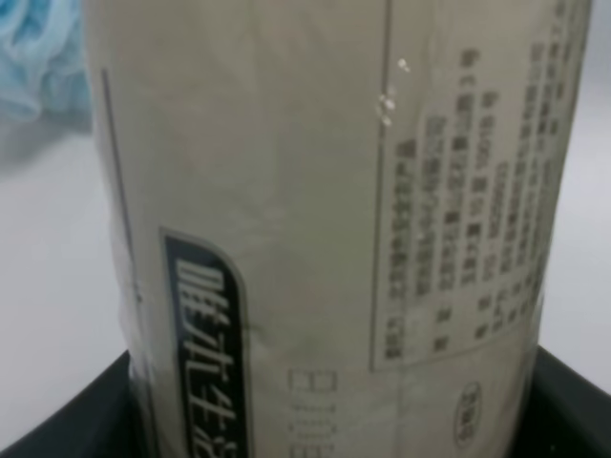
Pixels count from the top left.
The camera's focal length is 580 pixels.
the spot at pixel (63,162) further from lens than the spot at pixel (39,51)
True or false? True
Give me the range from the camera to the spot at pixel (558,220). I need it in cm. The camera sees the spot at pixel (558,220) at a depth of 33.4 cm.
Camera distance of the spot at pixel (102,396)? I need it in cm. The estimated depth of the spot at pixel (102,396) from the camera is 8.1 cm.
